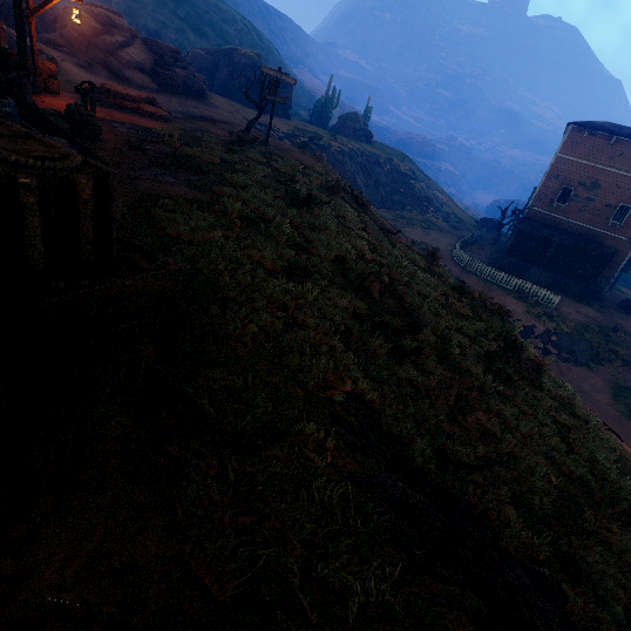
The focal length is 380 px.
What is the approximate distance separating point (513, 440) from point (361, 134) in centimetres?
5036

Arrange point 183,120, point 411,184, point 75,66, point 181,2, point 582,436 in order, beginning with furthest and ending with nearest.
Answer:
1. point 181,2
2. point 411,184
3. point 75,66
4. point 183,120
5. point 582,436

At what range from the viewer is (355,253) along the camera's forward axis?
9399 mm

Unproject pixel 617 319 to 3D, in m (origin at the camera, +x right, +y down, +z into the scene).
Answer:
(22.08, 0.30, 27.03)

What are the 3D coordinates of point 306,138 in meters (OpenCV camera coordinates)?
(-0.86, -17.48, 37.66)

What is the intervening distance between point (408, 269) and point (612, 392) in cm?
1903

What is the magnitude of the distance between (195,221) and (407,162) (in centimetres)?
4973

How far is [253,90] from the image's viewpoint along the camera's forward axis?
1674 inches

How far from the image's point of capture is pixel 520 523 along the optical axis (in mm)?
4054

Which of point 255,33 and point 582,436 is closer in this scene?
point 582,436

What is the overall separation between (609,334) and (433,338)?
2512 centimetres

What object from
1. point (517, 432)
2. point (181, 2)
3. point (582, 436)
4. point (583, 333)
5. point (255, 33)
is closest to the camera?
point (517, 432)

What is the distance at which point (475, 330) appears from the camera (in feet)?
30.1

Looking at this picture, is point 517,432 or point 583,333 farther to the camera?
point 583,333

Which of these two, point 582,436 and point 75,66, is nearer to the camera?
point 582,436

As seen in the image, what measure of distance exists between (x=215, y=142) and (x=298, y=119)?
148 feet

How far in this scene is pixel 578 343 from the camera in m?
23.7

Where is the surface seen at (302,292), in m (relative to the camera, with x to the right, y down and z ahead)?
(-0.18, -0.31, 5.13)

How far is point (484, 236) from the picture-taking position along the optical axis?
45.0 meters

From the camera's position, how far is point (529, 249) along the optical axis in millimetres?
31019

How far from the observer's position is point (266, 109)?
3835 cm

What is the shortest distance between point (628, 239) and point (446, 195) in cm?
2841

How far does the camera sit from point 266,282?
204 inches
